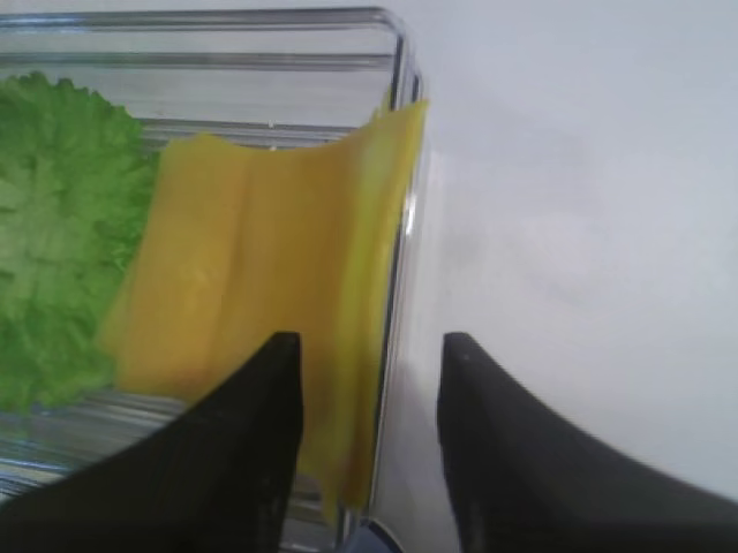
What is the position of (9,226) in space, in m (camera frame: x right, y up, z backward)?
(-0.128, 0.012, -0.201)

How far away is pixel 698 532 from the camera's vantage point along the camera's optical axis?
1.97 inches

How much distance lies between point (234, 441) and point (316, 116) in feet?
0.52

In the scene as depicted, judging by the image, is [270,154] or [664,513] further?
[270,154]

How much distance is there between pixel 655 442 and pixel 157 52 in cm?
23.2

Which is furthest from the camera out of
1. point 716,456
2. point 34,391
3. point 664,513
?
point 34,391

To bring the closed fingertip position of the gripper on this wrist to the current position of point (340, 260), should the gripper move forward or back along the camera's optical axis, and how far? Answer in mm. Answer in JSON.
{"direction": "forward", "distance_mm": 27}

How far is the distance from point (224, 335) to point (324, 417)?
4.7 cm

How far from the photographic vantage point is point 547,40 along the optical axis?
0.645 ft

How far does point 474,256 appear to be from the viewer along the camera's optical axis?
194mm

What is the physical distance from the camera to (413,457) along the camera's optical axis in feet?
0.63

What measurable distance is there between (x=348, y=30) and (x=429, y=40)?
3.1 cm

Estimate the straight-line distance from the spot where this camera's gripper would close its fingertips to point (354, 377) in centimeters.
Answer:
2.1

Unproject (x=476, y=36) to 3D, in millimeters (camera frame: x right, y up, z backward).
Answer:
(37, 80, -203)

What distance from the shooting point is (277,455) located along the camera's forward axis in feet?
0.32

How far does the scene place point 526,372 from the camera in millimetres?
186

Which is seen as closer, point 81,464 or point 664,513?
point 664,513

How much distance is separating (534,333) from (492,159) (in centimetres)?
6.1

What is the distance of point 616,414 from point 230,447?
14.4 cm

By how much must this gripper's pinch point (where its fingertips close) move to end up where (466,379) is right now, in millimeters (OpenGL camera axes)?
(16, 5, 28)

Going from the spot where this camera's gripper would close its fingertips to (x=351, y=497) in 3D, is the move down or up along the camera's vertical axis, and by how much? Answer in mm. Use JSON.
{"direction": "down", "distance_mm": 37}

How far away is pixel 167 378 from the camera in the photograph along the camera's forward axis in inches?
7.14

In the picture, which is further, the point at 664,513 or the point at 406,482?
the point at 406,482

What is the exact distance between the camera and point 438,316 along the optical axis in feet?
0.64

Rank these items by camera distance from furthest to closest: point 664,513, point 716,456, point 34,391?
point 34,391
point 716,456
point 664,513

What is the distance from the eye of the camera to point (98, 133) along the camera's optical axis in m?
0.20

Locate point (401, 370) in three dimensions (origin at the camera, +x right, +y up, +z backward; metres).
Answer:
(0.010, -0.039, -0.196)
